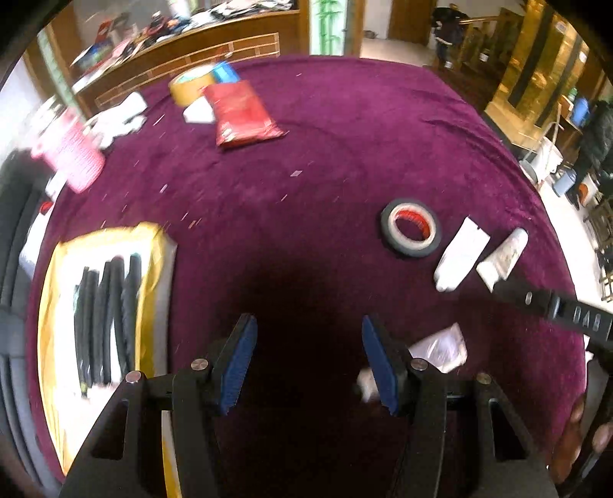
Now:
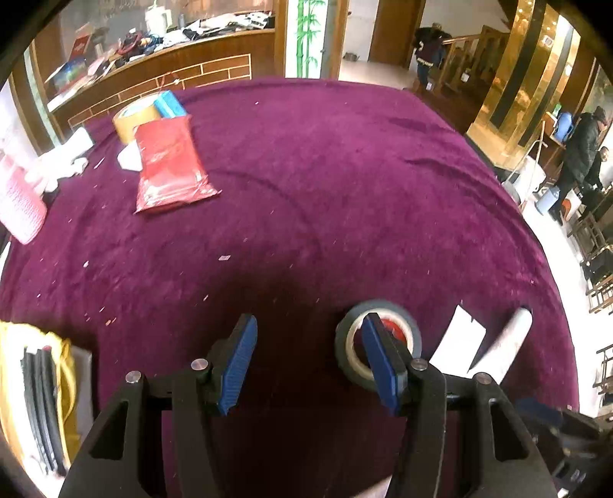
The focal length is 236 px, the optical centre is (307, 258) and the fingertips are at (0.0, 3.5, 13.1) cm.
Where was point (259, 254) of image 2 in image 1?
[320, 173]
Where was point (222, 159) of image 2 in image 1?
[279, 113]
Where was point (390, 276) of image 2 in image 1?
[416, 191]
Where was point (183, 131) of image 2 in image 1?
[248, 90]
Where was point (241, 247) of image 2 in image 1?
[307, 168]
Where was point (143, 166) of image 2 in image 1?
[217, 115]
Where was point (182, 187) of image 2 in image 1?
[256, 128]
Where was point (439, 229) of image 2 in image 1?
[450, 168]
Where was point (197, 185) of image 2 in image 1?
[268, 128]
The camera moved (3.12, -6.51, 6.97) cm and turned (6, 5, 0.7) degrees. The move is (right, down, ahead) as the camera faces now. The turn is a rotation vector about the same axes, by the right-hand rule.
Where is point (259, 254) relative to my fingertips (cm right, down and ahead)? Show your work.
In image 1: (320, 173)
Lens distortion: too large to triangulate
Depth by eye ≈ 18.3 cm
Right of the camera = (x − centre x) × depth ÷ focal length = (259 − 307) × 18.3 ÷ 236 = -3.7 cm
Down from the camera = (y − centre y) × depth ÷ focal length = (254 − 258) × 18.3 ÷ 236 = -0.3 cm
Offset = (right, down, depth) − fingertips = (-3.7, -0.3, 18.3) − (0.0, 3.5, 13.1) = (-3.7, -3.8, 5.2) cm
If I closed now, would that point be between the fingertips? no
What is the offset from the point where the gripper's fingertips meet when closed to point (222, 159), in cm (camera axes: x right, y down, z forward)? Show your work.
In image 1: (279, 113)
Lens distortion: too large to triangulate
Depth by eye ≈ 24.2 cm
Right of the camera ≈ -9.8 cm
Down from the camera ≈ -11.5 cm
Offset = (right, down, depth) − fingertips = (-9.8, -11.5, 24.2) − (0.0, 3.5, 13.1) = (-9.8, -15.0, 11.1) cm
If I closed now, would that point be between the fingertips? no
